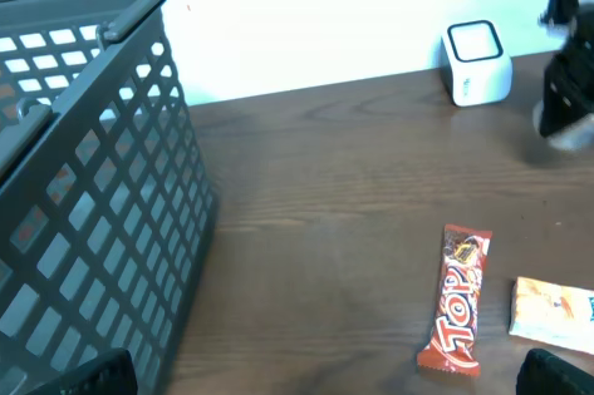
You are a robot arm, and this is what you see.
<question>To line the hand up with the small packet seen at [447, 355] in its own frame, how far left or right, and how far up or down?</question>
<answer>11.1 cm to the right; 19.1 cm down</answer>
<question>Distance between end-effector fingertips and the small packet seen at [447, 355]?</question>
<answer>30.1 cm</answer>
